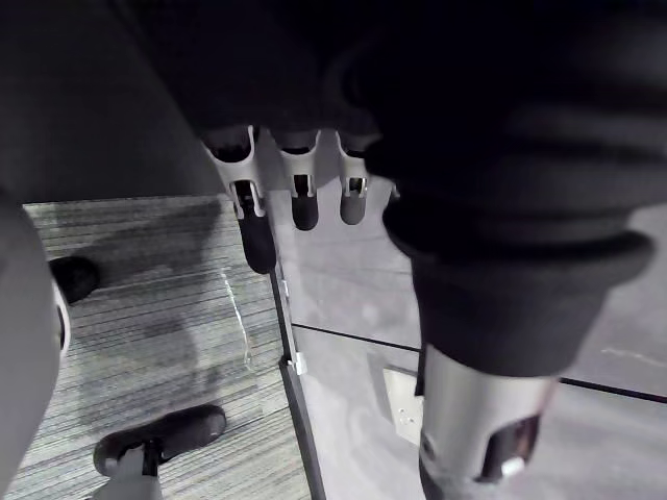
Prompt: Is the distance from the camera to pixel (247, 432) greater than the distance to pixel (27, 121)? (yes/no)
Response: yes

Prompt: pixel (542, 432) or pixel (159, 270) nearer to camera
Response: pixel (542, 432)

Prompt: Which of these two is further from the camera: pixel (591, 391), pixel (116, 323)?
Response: pixel (116, 323)

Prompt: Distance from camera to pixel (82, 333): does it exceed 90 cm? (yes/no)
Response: no

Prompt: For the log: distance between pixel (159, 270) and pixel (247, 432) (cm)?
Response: 39.2 cm

